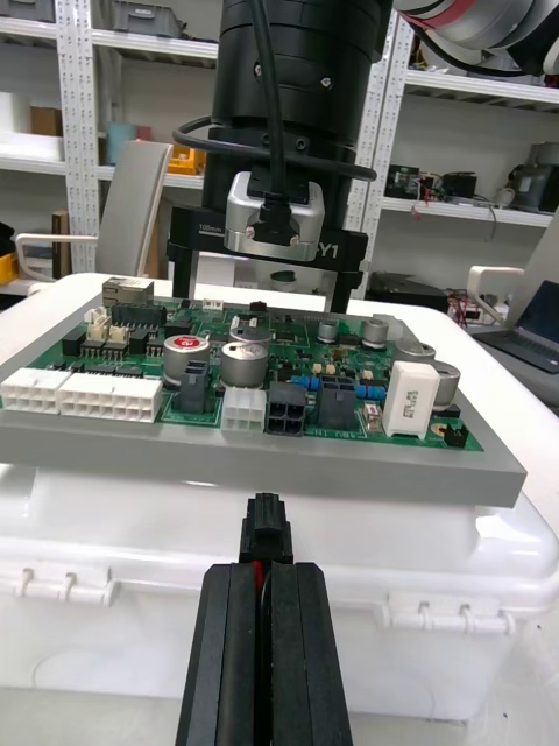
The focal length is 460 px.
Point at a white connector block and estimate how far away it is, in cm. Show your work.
Location: (247, 410)
Opposite edges: (223, 408), (265, 412)
Size in pixels = √((265 - 223)² + (412 - 408)²) = 42 px
True size ≈ 1.4 cm
Depth = focal length · true size / size in pixels = 460 · 1.4 / 42 = 15.3 cm
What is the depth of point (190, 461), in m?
0.15
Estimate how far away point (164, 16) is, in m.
1.99
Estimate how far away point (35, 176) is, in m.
2.54
